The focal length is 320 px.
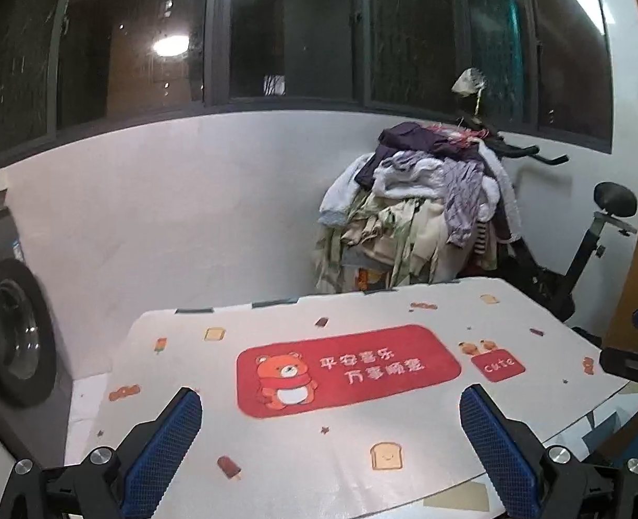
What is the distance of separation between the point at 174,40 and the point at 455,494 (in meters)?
1.642

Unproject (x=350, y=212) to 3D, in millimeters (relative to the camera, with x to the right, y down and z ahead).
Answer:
(121, -185, 1234)

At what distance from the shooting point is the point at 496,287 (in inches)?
31.01

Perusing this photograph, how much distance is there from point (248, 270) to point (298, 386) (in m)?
0.922

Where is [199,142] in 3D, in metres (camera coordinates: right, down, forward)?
(-0.446, -0.448, 1.099)

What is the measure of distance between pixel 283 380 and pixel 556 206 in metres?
1.524

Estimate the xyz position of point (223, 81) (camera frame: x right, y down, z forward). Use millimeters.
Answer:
(-407, -773, 1183)

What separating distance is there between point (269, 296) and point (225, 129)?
747 mm

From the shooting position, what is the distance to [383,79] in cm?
154.7

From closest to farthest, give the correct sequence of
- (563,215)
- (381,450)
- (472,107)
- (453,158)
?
1. (381,450)
2. (453,158)
3. (563,215)
4. (472,107)

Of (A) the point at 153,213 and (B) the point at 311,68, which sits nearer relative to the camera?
(A) the point at 153,213

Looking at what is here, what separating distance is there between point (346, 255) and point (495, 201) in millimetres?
597

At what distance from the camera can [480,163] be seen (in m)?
1.008

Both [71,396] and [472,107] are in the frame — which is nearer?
[71,396]

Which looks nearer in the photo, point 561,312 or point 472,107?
point 561,312

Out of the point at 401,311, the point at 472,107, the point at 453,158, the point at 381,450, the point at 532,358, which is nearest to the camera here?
the point at 381,450

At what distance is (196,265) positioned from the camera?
123.8cm

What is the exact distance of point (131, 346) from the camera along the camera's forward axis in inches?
21.80

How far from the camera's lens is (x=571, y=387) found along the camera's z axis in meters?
0.405

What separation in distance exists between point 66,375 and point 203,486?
4.077 ft

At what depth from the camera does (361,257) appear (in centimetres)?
116.8

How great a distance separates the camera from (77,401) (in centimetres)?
99.4

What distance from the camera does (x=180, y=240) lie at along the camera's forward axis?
3.861 feet
